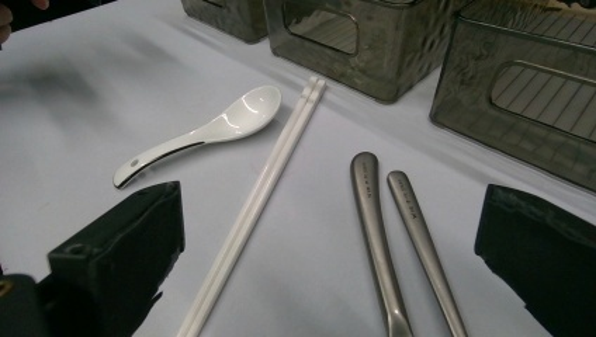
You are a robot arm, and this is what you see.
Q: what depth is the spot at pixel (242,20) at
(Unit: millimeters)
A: I'd say 325 mm.
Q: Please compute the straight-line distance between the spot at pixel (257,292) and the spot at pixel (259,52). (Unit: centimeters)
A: 25.3 cm or so.
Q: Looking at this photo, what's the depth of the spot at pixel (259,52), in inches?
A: Maybe 12.7 in.
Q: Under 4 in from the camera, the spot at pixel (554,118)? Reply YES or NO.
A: NO
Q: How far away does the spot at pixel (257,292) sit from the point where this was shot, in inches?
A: Looks like 6.1 in.
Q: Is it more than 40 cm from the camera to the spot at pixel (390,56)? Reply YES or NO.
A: NO
